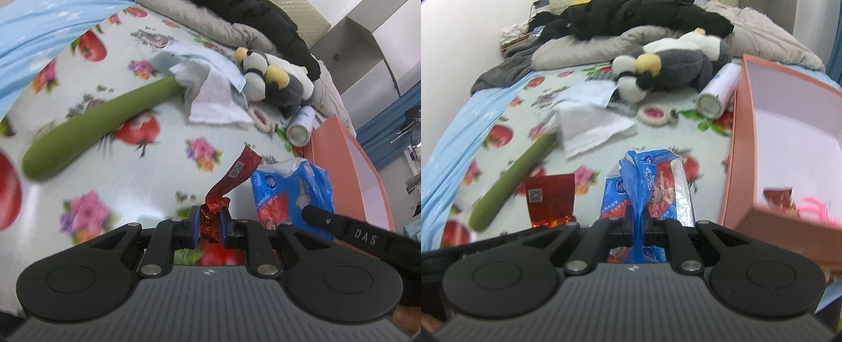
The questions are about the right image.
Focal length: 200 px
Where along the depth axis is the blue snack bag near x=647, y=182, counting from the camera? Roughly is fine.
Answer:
approx. 16 centimeters
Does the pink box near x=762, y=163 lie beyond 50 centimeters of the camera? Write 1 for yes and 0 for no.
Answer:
0
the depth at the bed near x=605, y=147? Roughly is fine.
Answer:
approx. 34 centimeters
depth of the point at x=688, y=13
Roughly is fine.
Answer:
approx. 44 centimeters
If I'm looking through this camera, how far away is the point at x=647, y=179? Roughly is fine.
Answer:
approx. 16 centimeters
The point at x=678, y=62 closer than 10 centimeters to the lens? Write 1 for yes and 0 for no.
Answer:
0
